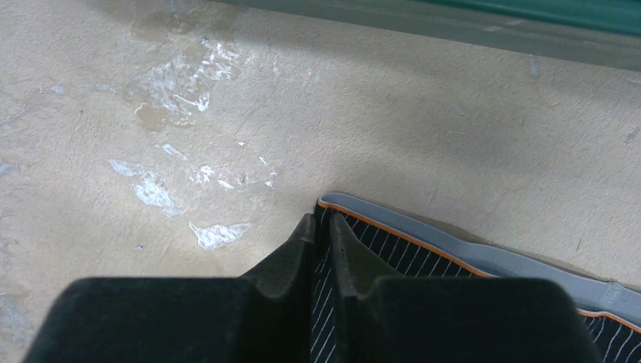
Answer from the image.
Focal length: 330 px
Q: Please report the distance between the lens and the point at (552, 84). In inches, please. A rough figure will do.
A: It's 5 inches away.
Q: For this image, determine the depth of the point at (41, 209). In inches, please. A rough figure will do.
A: That's 6 inches.
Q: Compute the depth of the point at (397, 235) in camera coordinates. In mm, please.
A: Maybe 154 millimetres.
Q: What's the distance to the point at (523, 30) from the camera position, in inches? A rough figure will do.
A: The depth is 5 inches.
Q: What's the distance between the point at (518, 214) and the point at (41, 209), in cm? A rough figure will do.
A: Roughly 23 centimetres.
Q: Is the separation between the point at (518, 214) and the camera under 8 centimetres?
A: No.
